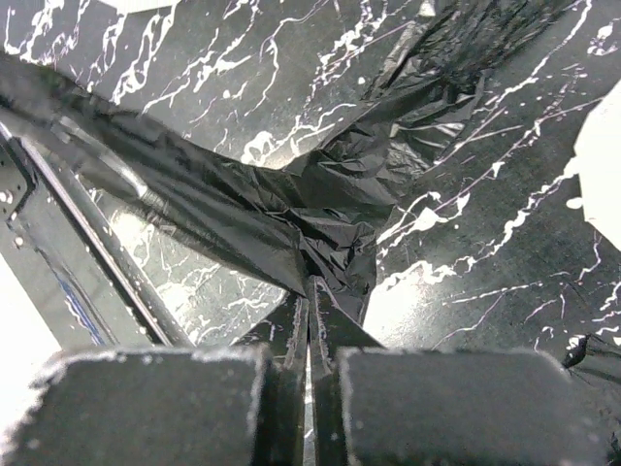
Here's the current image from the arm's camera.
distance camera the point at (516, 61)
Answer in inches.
10.4 inches or so.
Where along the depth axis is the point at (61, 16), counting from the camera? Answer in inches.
The camera is 16.2 inches from the point at (61, 16).
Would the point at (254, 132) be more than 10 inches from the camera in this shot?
Yes.
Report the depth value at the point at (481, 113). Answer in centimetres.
Somewhere near 27.5 centimetres.
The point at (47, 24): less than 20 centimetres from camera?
No.
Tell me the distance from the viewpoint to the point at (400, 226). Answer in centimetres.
Depth: 30.3 centimetres.
